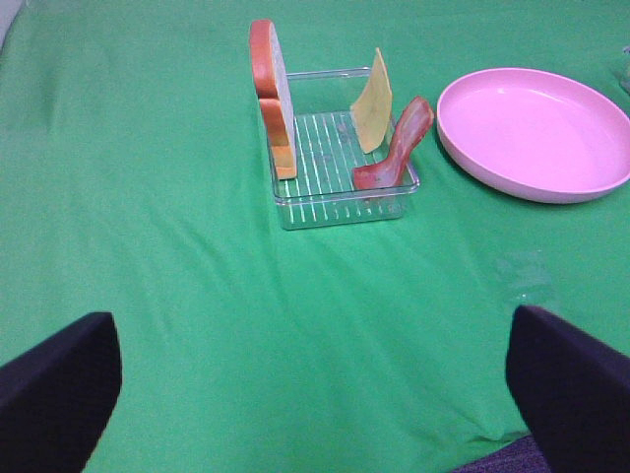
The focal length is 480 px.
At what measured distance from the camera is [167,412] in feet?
1.162

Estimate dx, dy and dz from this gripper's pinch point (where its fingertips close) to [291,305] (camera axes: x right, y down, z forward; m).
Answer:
(-0.018, 0.045, 0.291)

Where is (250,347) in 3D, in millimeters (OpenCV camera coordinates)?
(-50, 105, 387)

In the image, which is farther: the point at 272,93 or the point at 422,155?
the point at 422,155

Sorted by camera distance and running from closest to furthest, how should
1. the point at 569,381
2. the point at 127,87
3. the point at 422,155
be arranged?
the point at 569,381, the point at 422,155, the point at 127,87

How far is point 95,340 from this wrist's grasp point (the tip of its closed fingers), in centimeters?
4.9

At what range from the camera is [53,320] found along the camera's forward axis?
1.313ft

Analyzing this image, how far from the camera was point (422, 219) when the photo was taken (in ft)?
1.563

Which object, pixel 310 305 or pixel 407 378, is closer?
pixel 407 378

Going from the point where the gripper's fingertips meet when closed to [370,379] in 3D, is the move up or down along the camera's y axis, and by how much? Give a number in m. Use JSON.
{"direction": "down", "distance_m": 0.094}

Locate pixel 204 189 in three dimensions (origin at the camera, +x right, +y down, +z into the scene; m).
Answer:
(-0.111, -0.026, 0.497)

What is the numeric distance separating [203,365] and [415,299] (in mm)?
183

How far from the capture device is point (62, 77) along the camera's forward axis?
0.617m

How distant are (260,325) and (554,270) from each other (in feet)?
0.874

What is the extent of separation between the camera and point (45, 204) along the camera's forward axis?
48.1 cm

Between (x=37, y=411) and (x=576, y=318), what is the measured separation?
0.422 m

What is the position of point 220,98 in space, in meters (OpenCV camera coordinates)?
(-0.113, -0.143, 0.597)

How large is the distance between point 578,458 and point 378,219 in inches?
15.06

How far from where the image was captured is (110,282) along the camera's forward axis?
425 millimetres

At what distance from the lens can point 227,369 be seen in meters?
0.375

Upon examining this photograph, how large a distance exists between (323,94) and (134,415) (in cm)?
41.0

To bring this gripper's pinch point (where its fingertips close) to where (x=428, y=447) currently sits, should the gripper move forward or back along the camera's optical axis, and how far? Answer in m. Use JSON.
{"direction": "forward", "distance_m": 0.220}

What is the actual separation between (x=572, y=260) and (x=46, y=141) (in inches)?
21.73

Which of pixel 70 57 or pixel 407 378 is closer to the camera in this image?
pixel 407 378

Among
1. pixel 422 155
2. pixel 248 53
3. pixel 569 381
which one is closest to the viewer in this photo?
pixel 569 381

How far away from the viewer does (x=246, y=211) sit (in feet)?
1.573

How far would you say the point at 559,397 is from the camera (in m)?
0.100
